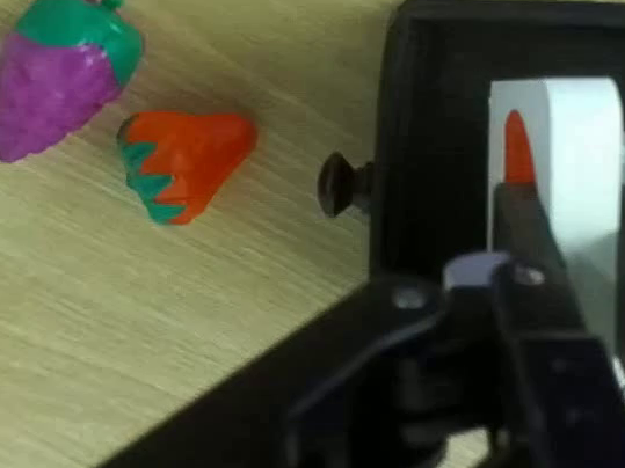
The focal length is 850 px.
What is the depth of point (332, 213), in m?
0.303
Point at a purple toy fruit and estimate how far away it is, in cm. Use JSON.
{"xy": [70, 52], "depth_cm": 29.3}
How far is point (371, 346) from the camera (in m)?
0.109
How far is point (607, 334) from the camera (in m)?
0.150
